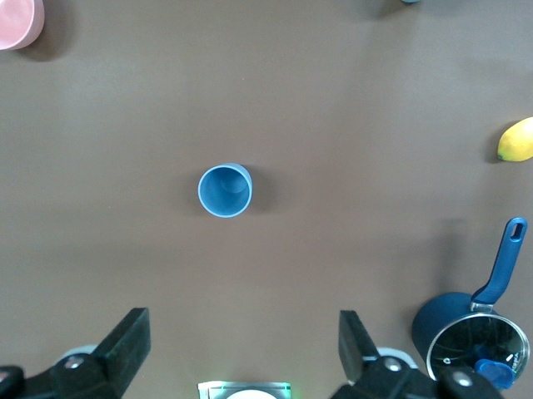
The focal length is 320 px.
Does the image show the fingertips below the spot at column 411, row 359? No
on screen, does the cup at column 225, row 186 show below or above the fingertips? Above
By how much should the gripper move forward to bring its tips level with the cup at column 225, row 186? 16.7 in
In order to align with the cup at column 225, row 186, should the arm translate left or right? Left
